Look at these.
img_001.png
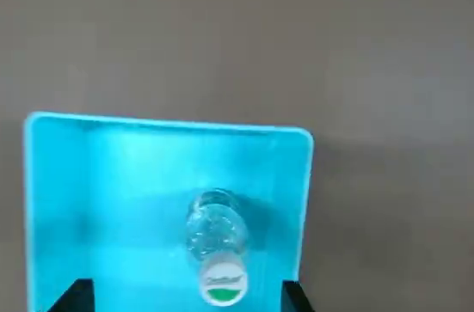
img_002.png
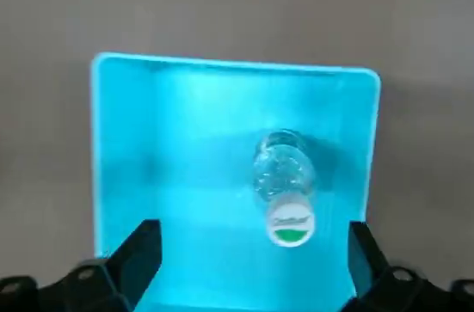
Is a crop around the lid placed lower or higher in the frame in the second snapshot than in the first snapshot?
higher
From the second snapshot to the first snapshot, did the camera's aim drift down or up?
up
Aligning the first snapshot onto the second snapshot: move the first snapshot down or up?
up
